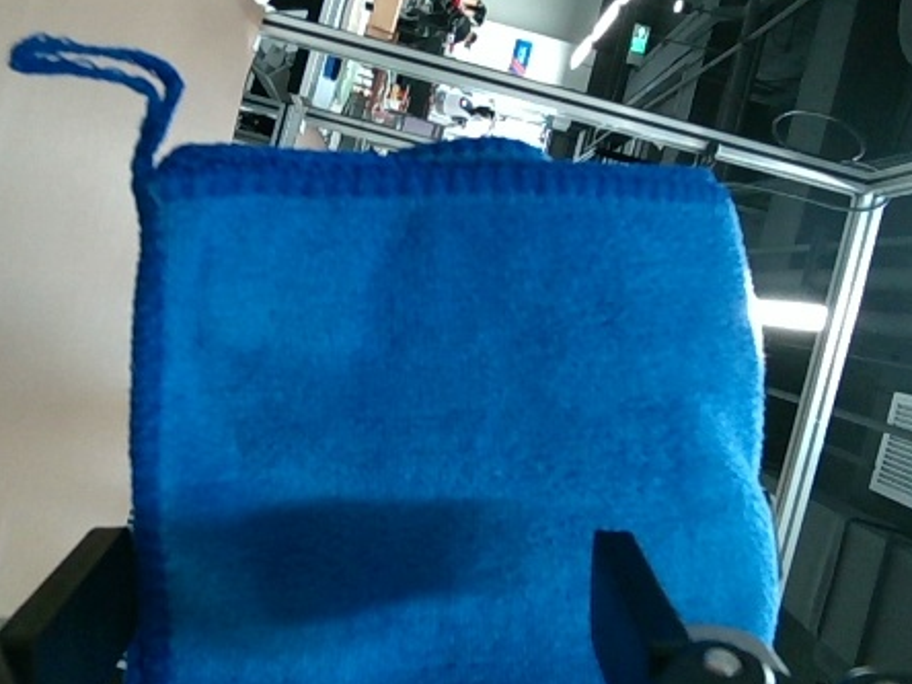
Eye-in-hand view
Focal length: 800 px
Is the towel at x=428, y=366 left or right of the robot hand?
Right
